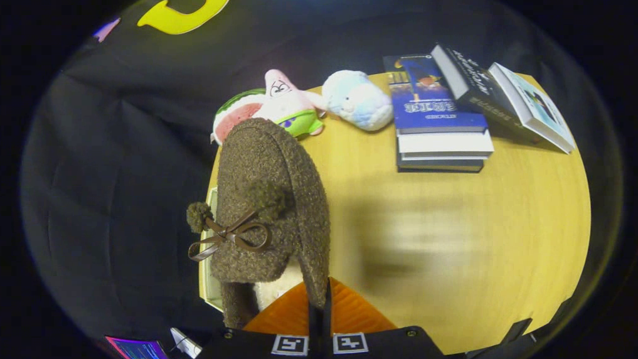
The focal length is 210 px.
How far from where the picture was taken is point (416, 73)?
0.329 meters

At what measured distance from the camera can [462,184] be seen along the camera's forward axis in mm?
320

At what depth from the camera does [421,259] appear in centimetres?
30.6

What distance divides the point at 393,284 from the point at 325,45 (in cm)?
72.5

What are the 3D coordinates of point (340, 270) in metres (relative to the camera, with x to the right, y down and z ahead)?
(0.043, 0.202, 0.362)

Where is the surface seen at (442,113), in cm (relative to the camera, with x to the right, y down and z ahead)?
(20.0, -13.0, 27.8)

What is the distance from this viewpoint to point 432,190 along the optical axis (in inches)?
13.52

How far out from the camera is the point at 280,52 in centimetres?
52.8

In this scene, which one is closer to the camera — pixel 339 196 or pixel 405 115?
pixel 405 115

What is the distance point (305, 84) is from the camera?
666mm

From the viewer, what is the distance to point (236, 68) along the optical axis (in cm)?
58.1

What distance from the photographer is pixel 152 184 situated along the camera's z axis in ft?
2.449

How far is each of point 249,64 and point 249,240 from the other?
0.700 metres

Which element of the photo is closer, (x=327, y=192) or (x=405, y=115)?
(x=405, y=115)

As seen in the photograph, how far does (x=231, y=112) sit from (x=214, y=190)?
313 millimetres

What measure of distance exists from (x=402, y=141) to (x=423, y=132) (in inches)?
1.66

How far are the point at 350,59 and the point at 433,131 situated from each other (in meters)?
0.440

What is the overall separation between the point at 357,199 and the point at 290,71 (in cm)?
54.2

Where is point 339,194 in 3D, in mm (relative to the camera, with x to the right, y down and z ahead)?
(43, 36, 427)

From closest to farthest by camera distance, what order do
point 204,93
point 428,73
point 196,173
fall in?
1. point 428,73
2. point 204,93
3. point 196,173

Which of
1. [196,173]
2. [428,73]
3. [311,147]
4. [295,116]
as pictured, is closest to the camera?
[428,73]

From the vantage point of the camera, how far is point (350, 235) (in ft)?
1.256

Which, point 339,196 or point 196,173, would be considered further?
point 196,173
